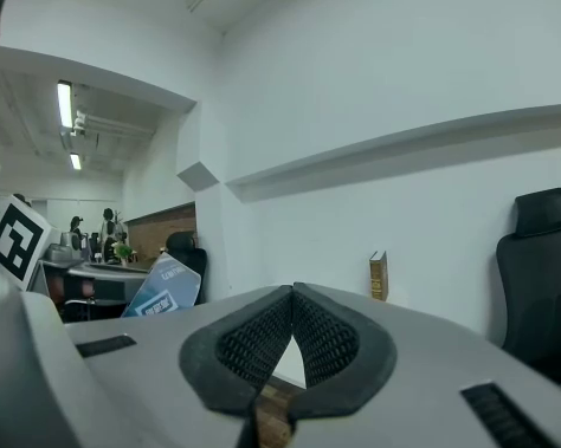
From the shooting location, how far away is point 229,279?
1.206 m

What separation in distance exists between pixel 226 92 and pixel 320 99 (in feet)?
2.841

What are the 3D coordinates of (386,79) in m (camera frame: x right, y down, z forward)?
(0.447, -0.604, 0.530)

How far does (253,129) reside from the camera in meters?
1.000

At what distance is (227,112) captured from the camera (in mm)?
1145

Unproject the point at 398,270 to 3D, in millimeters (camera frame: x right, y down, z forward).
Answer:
(545, 234, 742)

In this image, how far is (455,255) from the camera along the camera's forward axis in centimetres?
57.9

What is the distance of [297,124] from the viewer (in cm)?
81.8

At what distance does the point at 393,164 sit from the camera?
27.52 inches

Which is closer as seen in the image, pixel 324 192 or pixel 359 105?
pixel 359 105

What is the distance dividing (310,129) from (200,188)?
978 millimetres

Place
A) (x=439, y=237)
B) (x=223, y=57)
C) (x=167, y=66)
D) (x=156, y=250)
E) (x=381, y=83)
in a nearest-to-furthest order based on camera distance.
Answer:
(x=381, y=83), (x=439, y=237), (x=167, y=66), (x=223, y=57), (x=156, y=250)

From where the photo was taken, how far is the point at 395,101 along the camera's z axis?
0.529m

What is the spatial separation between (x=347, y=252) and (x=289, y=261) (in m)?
0.375

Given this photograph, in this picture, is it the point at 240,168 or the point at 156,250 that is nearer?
the point at 240,168

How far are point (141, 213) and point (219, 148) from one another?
2.671m

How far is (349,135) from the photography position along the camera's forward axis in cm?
66.9
